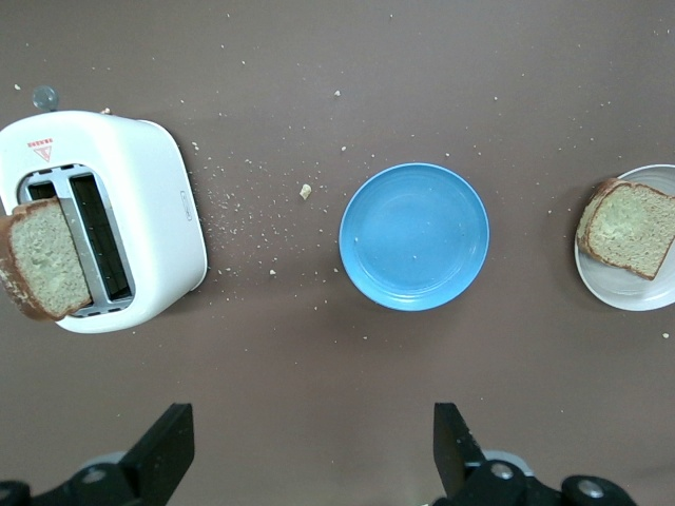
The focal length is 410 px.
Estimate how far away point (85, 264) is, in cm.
41.0
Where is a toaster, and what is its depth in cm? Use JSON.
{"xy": [113, 169], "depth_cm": 38.8}
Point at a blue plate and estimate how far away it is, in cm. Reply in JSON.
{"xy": [413, 229], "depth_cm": 55.4}
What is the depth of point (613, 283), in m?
0.568
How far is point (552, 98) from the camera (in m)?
0.523
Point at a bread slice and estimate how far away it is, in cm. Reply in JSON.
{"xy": [40, 269], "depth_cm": 36.0}
